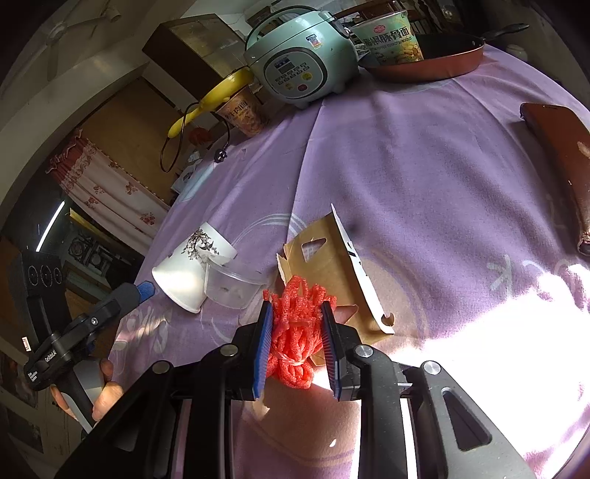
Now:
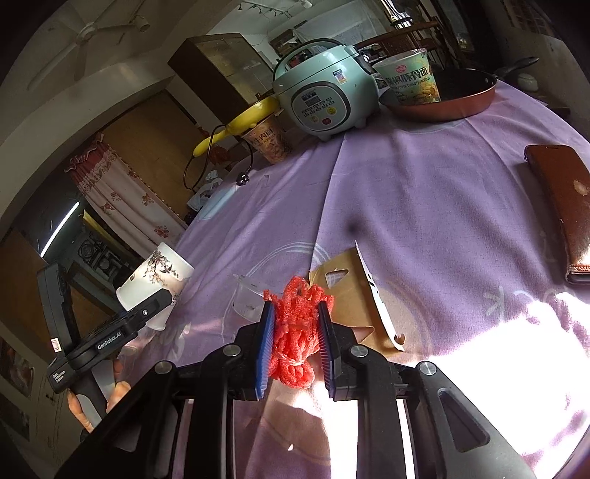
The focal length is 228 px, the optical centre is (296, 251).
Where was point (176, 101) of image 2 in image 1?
[153, 87]
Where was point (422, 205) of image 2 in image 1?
[408, 164]
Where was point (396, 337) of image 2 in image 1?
[385, 317]
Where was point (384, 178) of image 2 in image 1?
[365, 140]
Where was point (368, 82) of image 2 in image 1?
[345, 46]
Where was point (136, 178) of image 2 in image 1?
[118, 169]
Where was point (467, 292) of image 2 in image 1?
[468, 262]
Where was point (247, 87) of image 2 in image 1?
[225, 66]
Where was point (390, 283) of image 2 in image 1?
[376, 253]
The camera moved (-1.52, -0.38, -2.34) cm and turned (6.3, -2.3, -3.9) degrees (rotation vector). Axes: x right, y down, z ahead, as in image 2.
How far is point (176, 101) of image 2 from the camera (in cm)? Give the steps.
Same point in image 1: (153, 87)
Lens distortion: too large to triangulate
Depth by eye ~ 193.0 cm
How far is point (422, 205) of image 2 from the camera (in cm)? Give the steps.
Same point in image 1: (408, 164)
Lens distortion: too large to triangulate
Depth by eye ~ 19.6 cm
